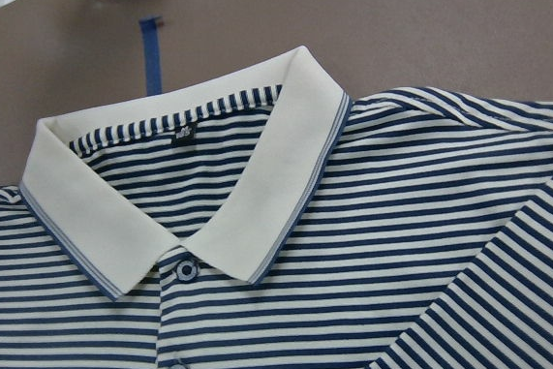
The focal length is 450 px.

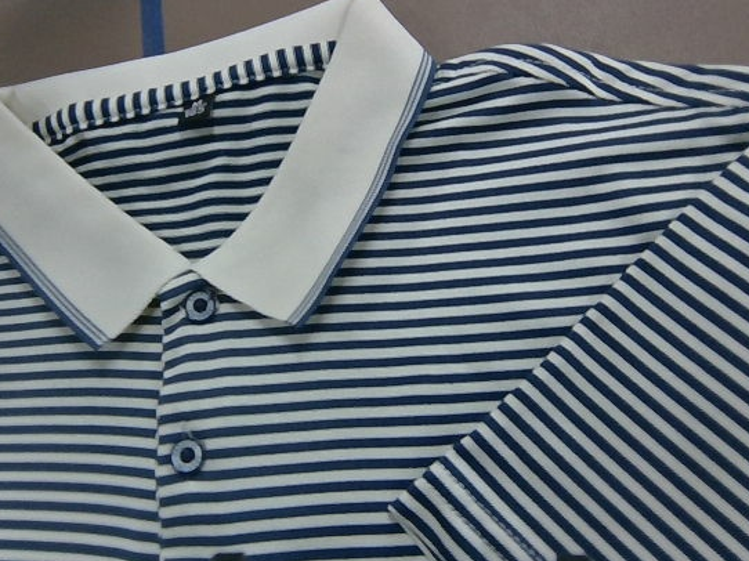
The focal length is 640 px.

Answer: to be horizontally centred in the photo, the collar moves right.
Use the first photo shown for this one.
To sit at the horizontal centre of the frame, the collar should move right.
